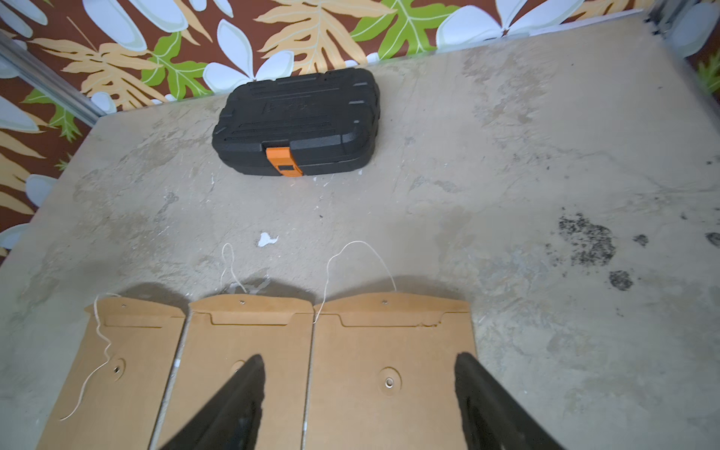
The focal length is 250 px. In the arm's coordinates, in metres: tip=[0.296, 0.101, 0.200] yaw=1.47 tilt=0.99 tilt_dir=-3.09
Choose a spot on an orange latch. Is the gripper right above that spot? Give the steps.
Orange latch: pixel (278, 155)
Where the gripper would land: (402, 372)
Gap right in the picture: about -0.149 m
Gap up in the picture: about 0.249 m
Picture right, in the arm's axes = (cos(yaw), sin(yaw)) = (cos(1.47), sin(1.47)) = (0.101, 0.995)
Picture up, in the arm's axes = (-sin(yaw), cos(yaw)) = (-0.995, 0.101)
Move = gap right * picture right + gap up * picture up = -0.149 * (0.101, 0.995) + 0.249 * (-0.995, 0.101) = (-0.263, -0.123) m
Goal = tip + move = (0.296, 0.101) + (-0.263, -0.123) = (0.033, -0.022) m
Length of the move = sqrt((-0.263)^2 + (-0.123)^2) = 0.290 m
Lined up (within 0.02 m)? 0.290 >= 0.02, so no
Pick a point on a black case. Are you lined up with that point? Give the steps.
Black case: pixel (316, 113)
Where the gripper would land: (402, 372)
Gap right in the picture: about -0.090 m
Gap up in the picture: about 0.295 m
Picture right, in the arm's axes = (cos(yaw), sin(yaw)) = (cos(1.47), sin(1.47)) = (0.101, 0.995)
Picture up, in the arm's axes = (-sin(yaw), cos(yaw)) = (-0.995, 0.101)
Move = gap right * picture right + gap up * picture up = -0.090 * (0.101, 0.995) + 0.295 * (-0.995, 0.101) = (-0.303, -0.060) m
Goal = tip + move = (0.296, 0.101) + (-0.303, -0.060) = (-0.007, 0.041) m
Length of the move = sqrt((-0.303)^2 + (-0.060)^2) = 0.309 m
Lined up (within 0.02 m)? 0.309 >= 0.02, so no
